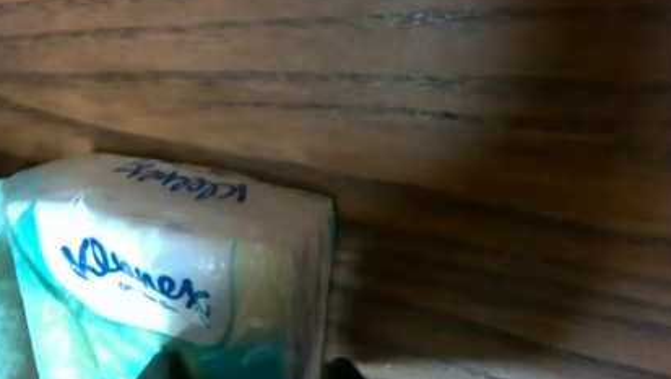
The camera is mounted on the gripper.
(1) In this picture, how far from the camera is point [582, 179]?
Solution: approximately 7.9 cm
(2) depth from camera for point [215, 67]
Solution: approximately 8.8 cm
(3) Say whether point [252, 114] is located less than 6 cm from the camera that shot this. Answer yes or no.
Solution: no
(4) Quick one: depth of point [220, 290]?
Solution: approximately 7.6 cm
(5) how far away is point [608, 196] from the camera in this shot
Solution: approximately 7.9 cm
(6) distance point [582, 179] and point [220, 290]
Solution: approximately 5.4 cm
